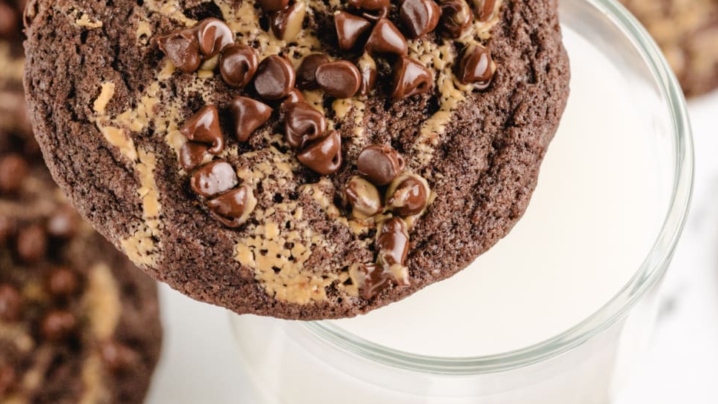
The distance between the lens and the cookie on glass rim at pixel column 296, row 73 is 33 centimetres.
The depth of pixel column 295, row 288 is 33 centimetres.
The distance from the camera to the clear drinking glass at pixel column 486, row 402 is 38 centimetres.
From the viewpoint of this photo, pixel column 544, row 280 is 36 centimetres away.
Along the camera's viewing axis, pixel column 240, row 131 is 33 centimetres out.
